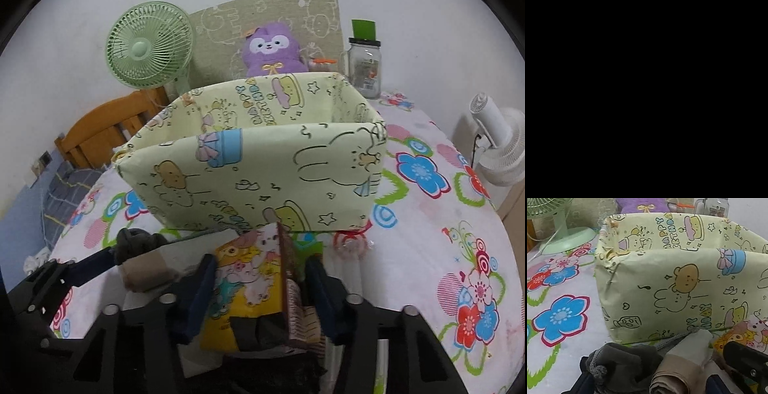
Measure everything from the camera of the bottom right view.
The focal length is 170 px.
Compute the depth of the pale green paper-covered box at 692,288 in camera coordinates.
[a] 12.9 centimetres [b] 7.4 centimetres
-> a
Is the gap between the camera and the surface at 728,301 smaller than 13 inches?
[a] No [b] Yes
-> b
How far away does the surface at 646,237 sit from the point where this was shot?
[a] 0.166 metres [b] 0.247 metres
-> b
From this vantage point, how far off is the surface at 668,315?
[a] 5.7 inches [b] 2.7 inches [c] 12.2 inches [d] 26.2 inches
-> a
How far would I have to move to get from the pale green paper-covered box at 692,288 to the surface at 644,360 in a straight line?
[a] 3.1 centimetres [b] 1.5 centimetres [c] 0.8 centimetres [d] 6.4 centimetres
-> d
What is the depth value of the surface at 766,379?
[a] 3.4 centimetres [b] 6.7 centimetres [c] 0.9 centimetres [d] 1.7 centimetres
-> b
